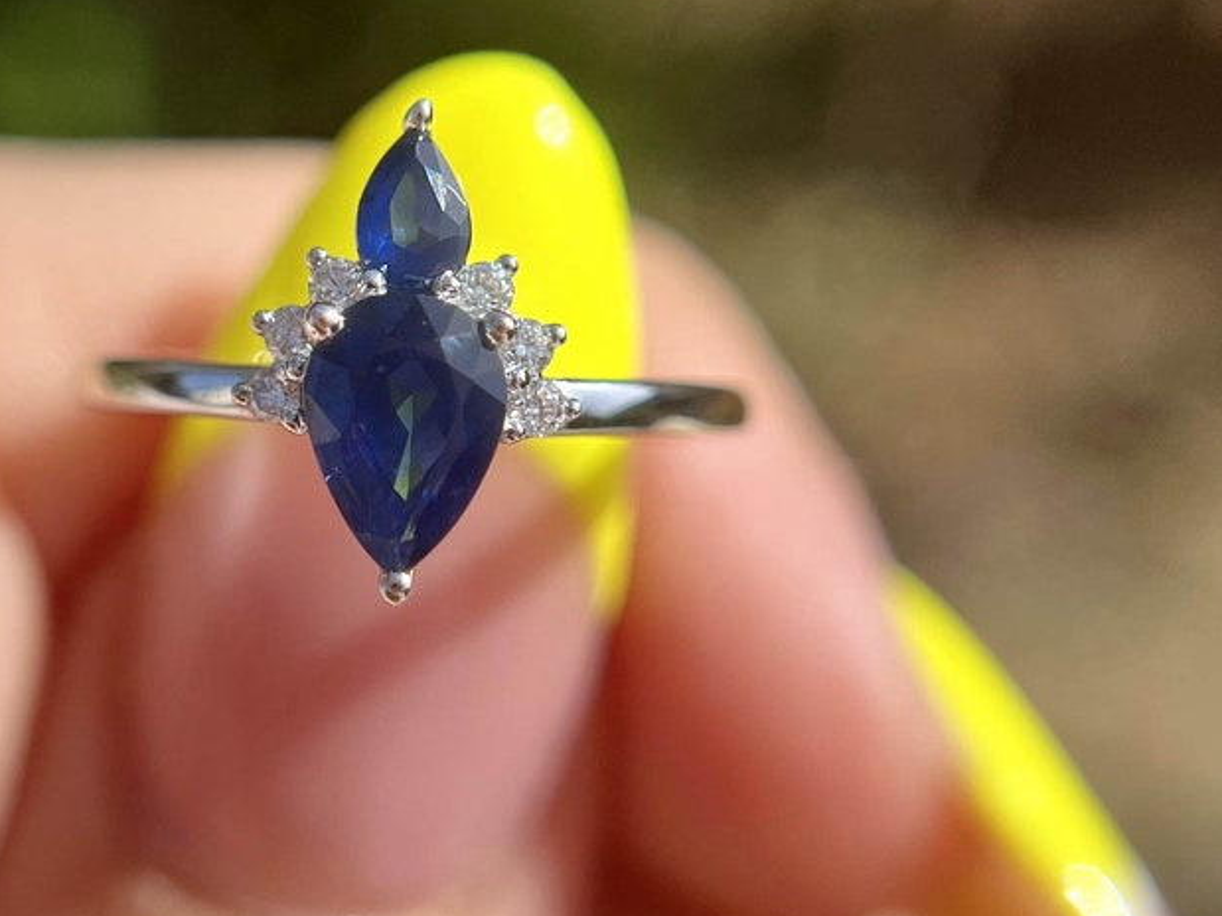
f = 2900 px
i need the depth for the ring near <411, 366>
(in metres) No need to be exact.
The camera is separated from the ring near <411, 366> by 0.08 m.
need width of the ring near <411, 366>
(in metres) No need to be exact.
The breadth of the ring near <411, 366> is about 0.02 m.
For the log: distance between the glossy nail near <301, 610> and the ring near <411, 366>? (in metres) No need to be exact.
The ring near <411, 366> lies at a distance from the glossy nail near <301, 610> of about 0.01 m.
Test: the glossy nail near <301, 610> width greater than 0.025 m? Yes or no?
no
